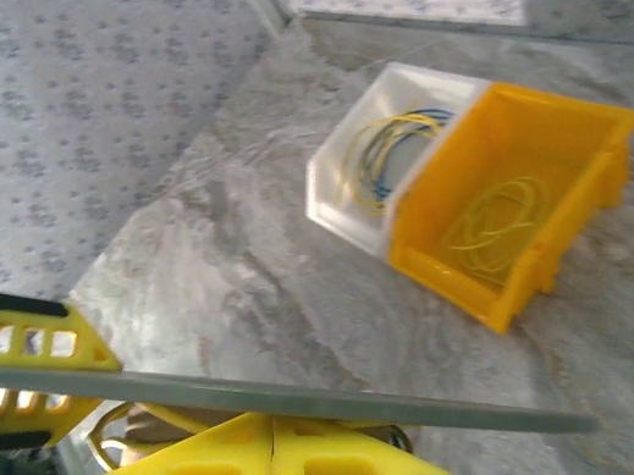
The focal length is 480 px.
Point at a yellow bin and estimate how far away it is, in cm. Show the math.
Position in the image: (569, 141)
Opposite edges: (437, 291), (586, 102)
Apparent size = sqrt((586 - 437)^2 + (291 - 102)^2) = 241 px
Physical size ≈ 18.3 cm
Depth = focal length * physical size / apparent size = 480 * 18.3 / 241 = 36.4 cm
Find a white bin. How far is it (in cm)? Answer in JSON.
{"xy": [342, 183], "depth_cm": 52.3}
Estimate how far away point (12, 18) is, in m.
0.644
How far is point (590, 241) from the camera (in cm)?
38.5
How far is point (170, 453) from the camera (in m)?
0.073
